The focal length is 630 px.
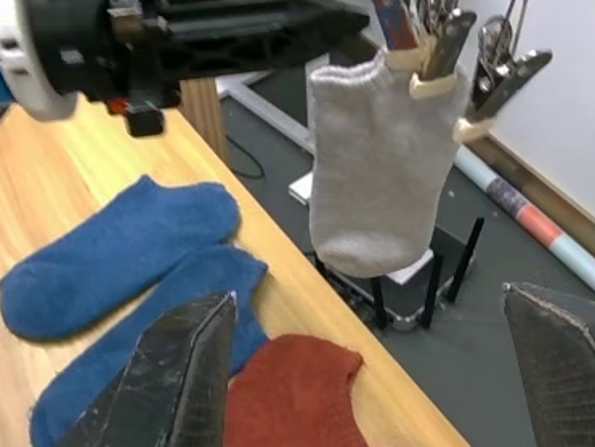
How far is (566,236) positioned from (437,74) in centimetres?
101.3

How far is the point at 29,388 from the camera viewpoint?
1.281 feet

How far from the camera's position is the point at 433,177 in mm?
344

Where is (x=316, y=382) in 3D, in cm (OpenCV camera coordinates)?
(1.2, 9.5, 37.2)

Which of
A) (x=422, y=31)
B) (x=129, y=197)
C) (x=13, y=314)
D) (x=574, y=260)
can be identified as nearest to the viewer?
(x=422, y=31)

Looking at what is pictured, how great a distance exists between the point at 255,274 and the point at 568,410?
13.93 inches

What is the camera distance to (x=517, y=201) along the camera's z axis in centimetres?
123.8

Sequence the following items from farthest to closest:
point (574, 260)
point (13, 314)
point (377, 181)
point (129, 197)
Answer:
point (574, 260) > point (129, 197) > point (13, 314) > point (377, 181)

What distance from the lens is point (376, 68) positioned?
29.1cm

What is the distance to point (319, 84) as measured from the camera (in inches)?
12.31

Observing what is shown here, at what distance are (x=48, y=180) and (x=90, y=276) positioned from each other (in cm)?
12.8

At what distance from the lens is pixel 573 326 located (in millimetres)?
76

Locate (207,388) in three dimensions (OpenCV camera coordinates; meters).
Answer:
(-0.011, 0.021, 0.079)

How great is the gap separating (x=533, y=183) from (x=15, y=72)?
1.17 m

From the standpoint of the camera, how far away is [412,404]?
0.37 meters

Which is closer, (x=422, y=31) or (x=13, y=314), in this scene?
(x=422, y=31)

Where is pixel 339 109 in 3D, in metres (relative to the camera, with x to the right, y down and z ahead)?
(0.021, -0.058, 0.319)

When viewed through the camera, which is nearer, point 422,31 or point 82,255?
point 422,31

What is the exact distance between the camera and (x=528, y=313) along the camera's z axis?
0.298 ft

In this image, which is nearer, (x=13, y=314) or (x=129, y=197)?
(x=13, y=314)

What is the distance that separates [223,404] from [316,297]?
0.33 meters

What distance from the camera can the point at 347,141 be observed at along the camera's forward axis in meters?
0.34

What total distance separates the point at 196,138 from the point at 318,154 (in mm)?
221
